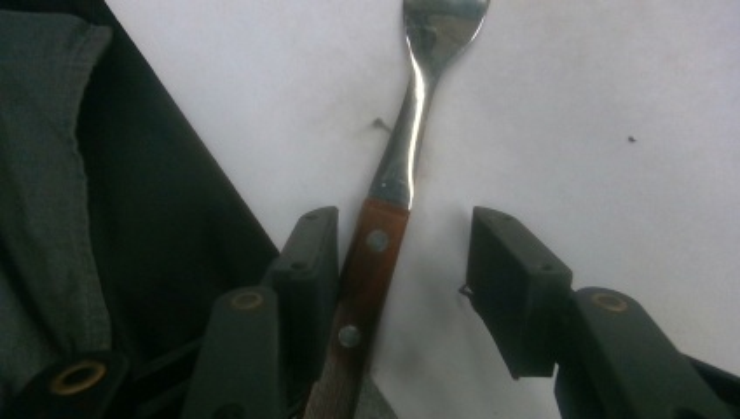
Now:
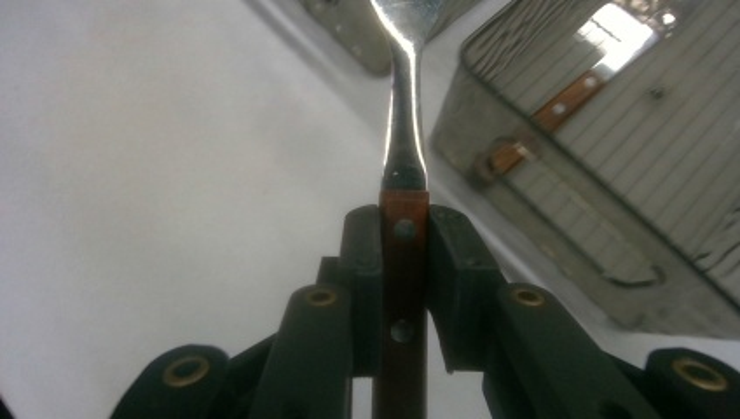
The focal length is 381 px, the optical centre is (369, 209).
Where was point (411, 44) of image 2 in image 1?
moved
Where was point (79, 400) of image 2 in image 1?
[257, 70]
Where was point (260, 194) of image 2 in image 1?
out of view
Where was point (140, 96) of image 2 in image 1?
out of view
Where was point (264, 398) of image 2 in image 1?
on the gripper
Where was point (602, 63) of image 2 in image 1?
out of view
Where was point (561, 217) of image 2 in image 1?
out of view
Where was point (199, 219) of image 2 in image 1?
out of view
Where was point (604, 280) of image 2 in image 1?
out of view
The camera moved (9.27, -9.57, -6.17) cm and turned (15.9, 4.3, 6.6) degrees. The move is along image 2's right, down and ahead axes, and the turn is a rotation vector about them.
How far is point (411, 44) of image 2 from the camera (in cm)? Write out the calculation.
Same point in image 1: it moved, so can't triangulate
Depth by eye ~ 8.7 cm
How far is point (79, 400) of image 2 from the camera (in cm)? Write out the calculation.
Same point in image 1: (257, 70)
Lens distortion: small
With the camera's turn undone = (257, 70) rotated by (-15.9, -4.3, -6.6) degrees = (223, 194)
Disparity in y = 194 - 400 = -206 px
Pixels from centre = 194 - 209 = -15 px
Depth = (focal length * move down - pixels from centre * move ahead) / disparity = (381 * (-9.57) - (-15) * (-6.17)) / (-206) = (-3646.17 - 92.55) / (-206) = -3738.72 / (-206) = 18.1 cm
